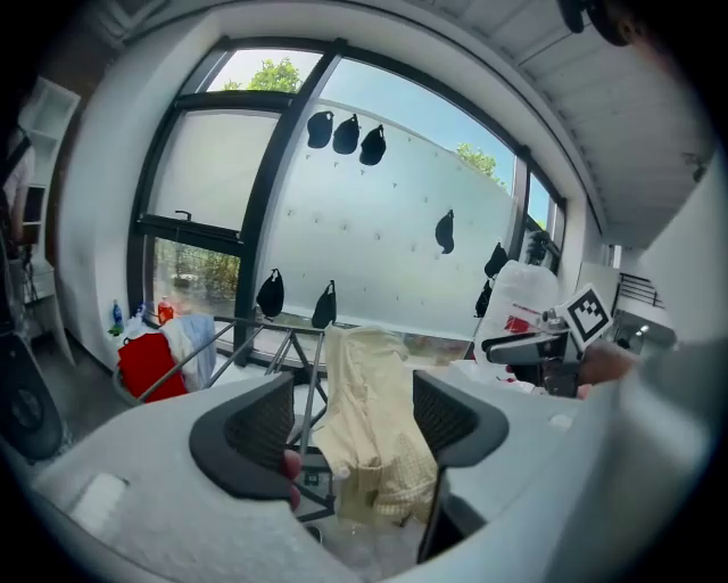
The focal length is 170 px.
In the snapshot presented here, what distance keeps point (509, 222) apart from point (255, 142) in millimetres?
1805

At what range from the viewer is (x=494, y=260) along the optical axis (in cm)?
108.6

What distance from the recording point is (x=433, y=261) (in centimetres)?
101.9

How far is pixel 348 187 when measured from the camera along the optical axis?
83.7 centimetres

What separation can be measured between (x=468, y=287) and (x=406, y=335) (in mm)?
562

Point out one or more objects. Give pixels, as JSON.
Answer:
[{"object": "drying rack", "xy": [245, 342]}, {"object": "yellow garment", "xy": [365, 421]}]

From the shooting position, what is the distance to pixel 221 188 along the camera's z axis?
683 mm

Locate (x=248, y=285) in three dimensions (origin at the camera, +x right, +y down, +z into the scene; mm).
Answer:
(-545, -22, 771)

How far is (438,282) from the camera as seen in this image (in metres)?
1.06

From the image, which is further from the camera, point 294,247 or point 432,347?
point 432,347

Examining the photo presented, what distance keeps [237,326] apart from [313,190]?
82.1 cm

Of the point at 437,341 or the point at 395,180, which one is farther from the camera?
the point at 437,341

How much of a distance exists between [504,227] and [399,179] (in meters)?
0.94

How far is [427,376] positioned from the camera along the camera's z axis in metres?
0.08

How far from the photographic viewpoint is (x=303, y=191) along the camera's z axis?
0.80m

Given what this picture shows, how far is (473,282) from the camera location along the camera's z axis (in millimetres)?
1118

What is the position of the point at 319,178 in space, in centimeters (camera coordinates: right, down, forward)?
(-20.7, -58.3, 80.0)

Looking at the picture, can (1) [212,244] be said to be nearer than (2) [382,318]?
Yes
